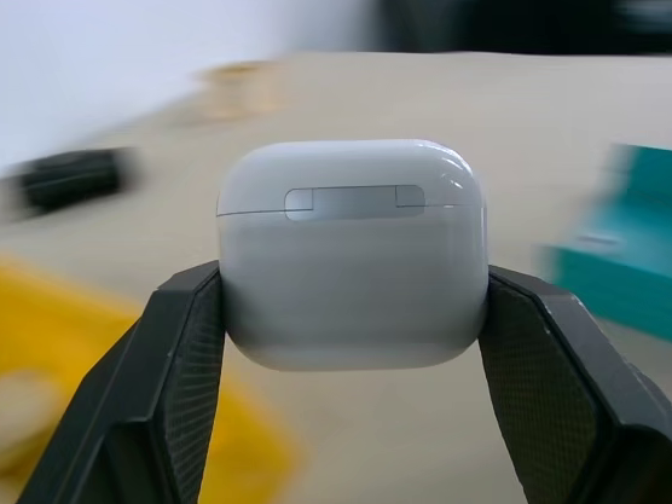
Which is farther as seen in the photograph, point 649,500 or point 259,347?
point 259,347

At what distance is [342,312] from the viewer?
0.089 m

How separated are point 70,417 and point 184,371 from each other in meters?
0.015

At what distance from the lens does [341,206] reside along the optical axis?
0.089 m

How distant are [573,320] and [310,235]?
45mm

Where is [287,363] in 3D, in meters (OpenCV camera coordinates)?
(-0.010, 0.022, 0.093)

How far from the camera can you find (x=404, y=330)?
89mm

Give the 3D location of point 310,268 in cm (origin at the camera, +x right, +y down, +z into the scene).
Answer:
(-0.5, 0.3, 8.9)

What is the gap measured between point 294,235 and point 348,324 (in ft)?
0.064

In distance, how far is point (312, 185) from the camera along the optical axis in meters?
0.089

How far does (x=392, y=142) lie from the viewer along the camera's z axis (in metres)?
0.090

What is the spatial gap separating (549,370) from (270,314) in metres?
0.048

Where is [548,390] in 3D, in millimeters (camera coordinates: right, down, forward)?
(30, 20, 69)

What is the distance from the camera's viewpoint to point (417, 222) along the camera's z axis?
0.088 meters

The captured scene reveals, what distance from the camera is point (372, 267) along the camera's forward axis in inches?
3.49

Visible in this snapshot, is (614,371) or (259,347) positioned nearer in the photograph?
(614,371)

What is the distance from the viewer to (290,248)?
0.089 meters

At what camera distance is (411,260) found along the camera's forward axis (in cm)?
8.9

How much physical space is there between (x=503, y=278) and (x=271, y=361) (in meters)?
0.047

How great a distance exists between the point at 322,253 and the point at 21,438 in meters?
0.221
